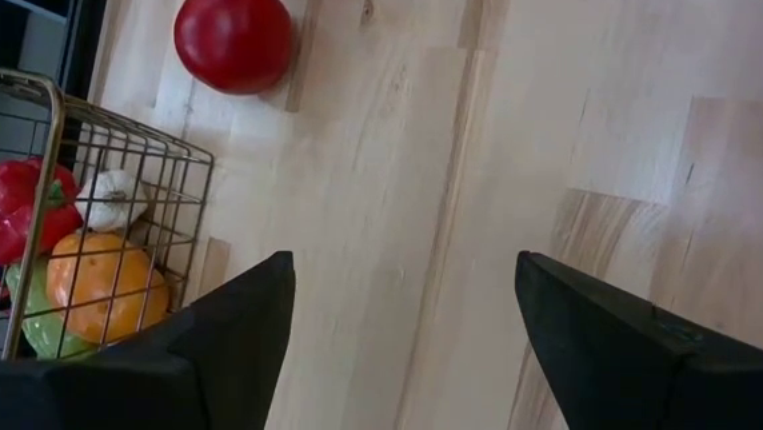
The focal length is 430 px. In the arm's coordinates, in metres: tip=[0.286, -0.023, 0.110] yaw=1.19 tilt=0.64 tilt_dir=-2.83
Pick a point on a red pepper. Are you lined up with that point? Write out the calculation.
Red pepper: at (11, 210)
Where the gripper would land if lowered vertically: (492, 259)
Gap right in the picture ≈ -0.310 m
Gap up in the picture ≈ 0.032 m
Picture right, in the arm's axes = (cos(yaw), sin(yaw)) = (cos(1.19), sin(1.19)) = (0.372, 0.928)
Picture up, in the arm's axes = (-sin(yaw), cos(yaw)) = (-0.928, 0.372)
Move = gap right · picture right + gap up · picture up = -0.310 · (0.372, 0.928) + 0.032 · (-0.928, 0.372) = (-0.145, -0.276) m
Goal = tip + move = (0.286, -0.023) + (-0.145, -0.276) = (0.141, -0.299) m
Length of the move = √((-0.145)² + (-0.276)²) = 0.312 m
Lined up (within 0.02 m)? 0.312 ≥ 0.02, so no
